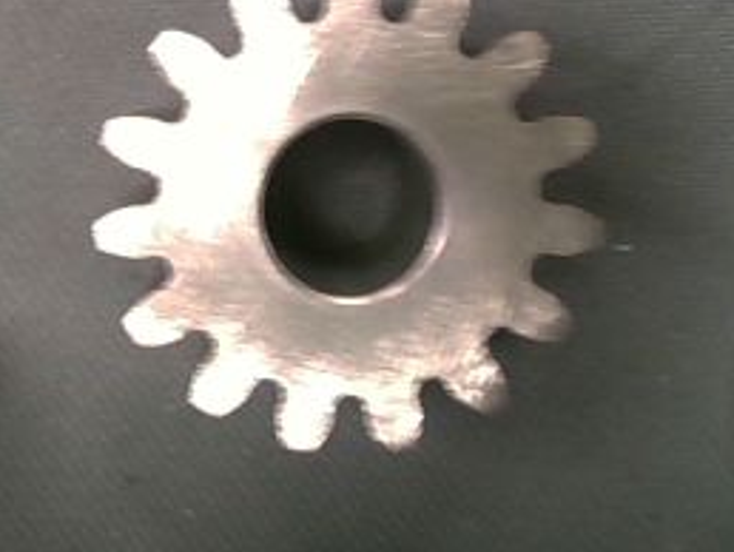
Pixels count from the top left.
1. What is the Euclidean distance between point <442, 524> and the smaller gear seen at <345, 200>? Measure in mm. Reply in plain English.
In the real scene, point <442, 524> and the smaller gear seen at <345, 200> are separated by 38 millimeters, point to point.
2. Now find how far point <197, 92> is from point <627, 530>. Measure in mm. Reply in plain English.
The distance from point <627, 530> to point <197, 92> is 68 millimeters.
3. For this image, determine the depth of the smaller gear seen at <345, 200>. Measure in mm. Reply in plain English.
The distance between the lens and the smaller gear seen at <345, 200> is 115 millimeters.
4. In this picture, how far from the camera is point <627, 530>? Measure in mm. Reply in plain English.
Point <627, 530> lies at roughly 129 millimeters from the camera.
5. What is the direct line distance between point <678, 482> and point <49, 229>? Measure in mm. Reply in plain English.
The distance of point <678, 482> from point <49, 229> is about 75 millimeters.
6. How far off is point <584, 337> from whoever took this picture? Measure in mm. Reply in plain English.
Along the camera's viewing axis, point <584, 337> is 123 millimeters out.
